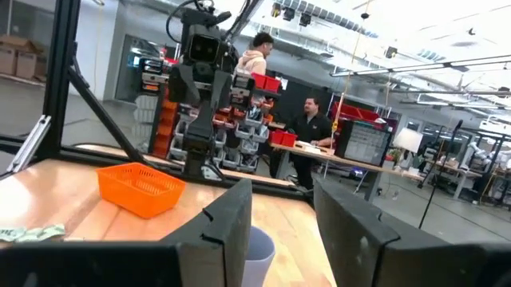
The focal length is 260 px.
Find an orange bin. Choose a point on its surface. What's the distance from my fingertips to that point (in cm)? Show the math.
Where the fingertips would meet: at (282, 189), depth: about 10.9 cm
Orange bin: at (136, 192), depth: about 47.3 cm
Ahead = object depth - fingertip depth = 47.3 - 10.9 = 36.4 cm
Right of the fingertips: about -23.2 cm
Down from the fingertips: about 6.8 cm
Straight-line distance = sqrt(ahead^2 + right^2 + down^2) = sqrt(36.4^2 + (-23.2)^2 + 6.8^2) = 43.7 cm
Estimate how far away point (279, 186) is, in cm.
83.5
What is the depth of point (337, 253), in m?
0.083
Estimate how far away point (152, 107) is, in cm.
261.5
